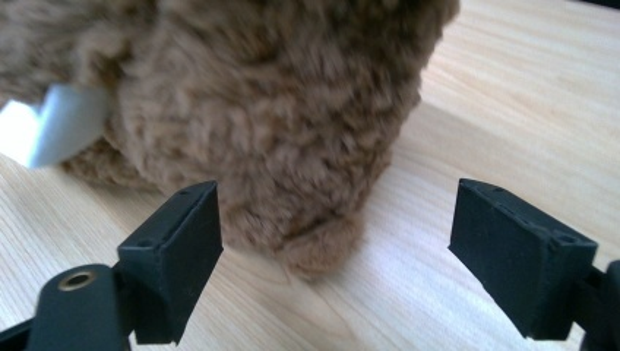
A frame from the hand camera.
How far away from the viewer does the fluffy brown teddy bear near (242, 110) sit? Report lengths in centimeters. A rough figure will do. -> 10 cm
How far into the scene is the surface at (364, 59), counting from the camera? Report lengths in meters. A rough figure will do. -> 0.09 m
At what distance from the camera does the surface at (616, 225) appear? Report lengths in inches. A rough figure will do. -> 7 in
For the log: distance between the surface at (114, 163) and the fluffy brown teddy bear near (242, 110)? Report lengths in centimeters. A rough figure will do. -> 11 cm
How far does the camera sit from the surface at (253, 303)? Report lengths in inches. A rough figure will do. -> 6 in
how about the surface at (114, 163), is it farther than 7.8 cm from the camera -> yes
